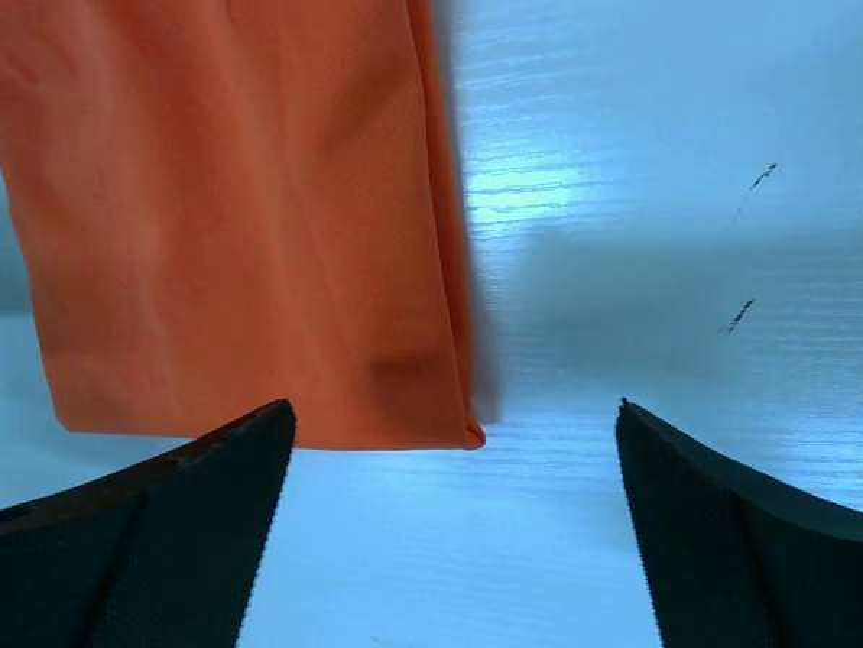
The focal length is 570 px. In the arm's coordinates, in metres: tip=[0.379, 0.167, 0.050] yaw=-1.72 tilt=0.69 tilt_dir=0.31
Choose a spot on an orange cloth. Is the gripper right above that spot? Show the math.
Orange cloth: pixel (236, 206)
Going straight down, the gripper lands at: (496, 375)
Error right in the image ≈ -0.084 m
Error up in the image ≈ 0.052 m
Image right, in the arm's axes = (cos(yaw), sin(yaw)) = (cos(-1.72), sin(-1.72)) = (-0.149, -0.989)
Image up, in the arm's axes = (-sin(yaw), cos(yaw)) = (0.989, -0.149)
Move = error right * image right + error up * image up = -0.084 * (-0.149, -0.989) + 0.052 * (0.989, -0.149) = (0.064, 0.075) m
Target = tip + move = (0.379, 0.167) + (0.064, 0.075) = (0.443, 0.242) m
Length of the move = sqrt(0.064^2 + 0.075^2) = 0.099 m
Lined up (within 0.02 m)? 0.099 >= 0.02, so no
